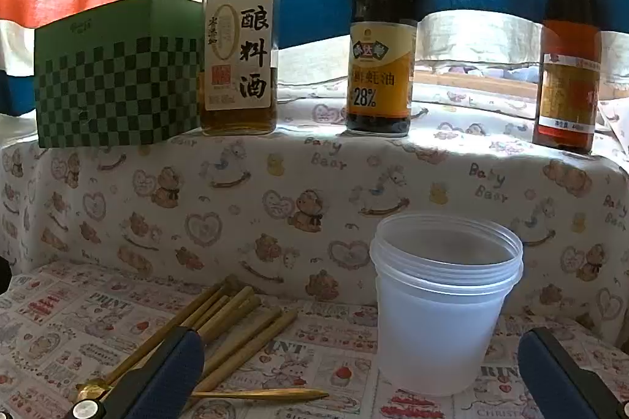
Q1. Range to the printed cloth at (285,212)? A rough figure will do.
A1. 31 cm

Q2. Range to the translucent plastic cup at (446,272)? A rough figure will do.
A2. 19 cm

Q3. Ignore everything else; how wide is the translucent plastic cup at (446,272)? A rough figure will do.
A3. 8 cm

Q4. Length of the straight line joining the printed cloth at (285,212) and the translucent plastic cup at (446,272)? A rough figure will do.
A4. 16 cm

